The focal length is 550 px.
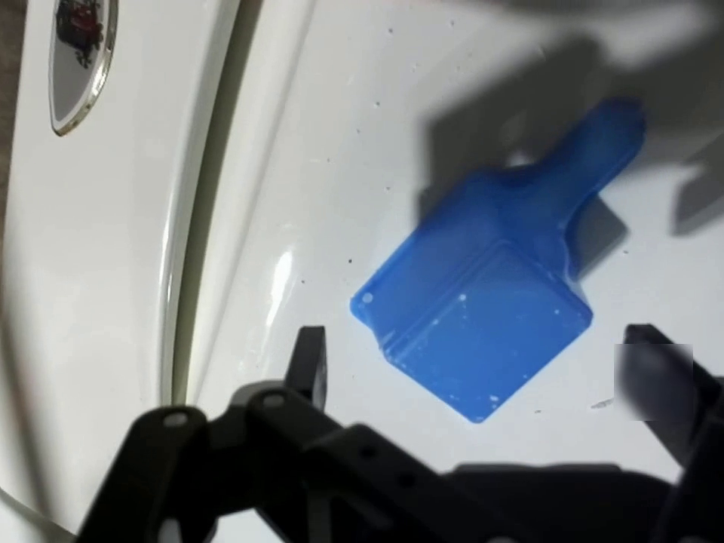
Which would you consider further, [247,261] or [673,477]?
[673,477]

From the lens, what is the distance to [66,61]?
0.775 feet

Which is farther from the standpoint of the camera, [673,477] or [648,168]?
[673,477]

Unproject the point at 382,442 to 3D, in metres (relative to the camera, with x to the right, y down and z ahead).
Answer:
(0.004, 0.029, 0.095)

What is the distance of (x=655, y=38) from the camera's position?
0.18 m

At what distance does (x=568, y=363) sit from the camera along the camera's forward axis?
23.7 centimetres

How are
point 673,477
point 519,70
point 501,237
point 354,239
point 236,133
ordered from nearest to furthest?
1. point 501,237
2. point 519,70
3. point 354,239
4. point 236,133
5. point 673,477

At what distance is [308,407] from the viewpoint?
114 mm

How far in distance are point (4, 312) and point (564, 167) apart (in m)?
0.29

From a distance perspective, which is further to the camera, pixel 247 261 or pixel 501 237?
pixel 247 261

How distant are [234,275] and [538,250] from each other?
11.8cm

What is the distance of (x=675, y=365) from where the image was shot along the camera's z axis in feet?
0.43

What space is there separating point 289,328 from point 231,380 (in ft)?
0.13

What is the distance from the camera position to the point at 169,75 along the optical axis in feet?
0.70

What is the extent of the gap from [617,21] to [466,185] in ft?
0.24

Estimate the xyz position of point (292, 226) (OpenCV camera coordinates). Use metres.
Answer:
(-0.026, -0.017, 0.210)

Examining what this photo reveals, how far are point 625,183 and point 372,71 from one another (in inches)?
4.04

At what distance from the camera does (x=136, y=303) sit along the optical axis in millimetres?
248

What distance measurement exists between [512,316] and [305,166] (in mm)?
90

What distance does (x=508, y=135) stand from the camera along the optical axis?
196mm

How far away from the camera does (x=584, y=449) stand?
0.843 feet

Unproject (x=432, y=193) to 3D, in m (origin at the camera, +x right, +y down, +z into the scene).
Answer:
(0.026, -0.029, 0.204)

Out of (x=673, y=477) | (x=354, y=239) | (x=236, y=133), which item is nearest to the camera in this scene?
(x=354, y=239)
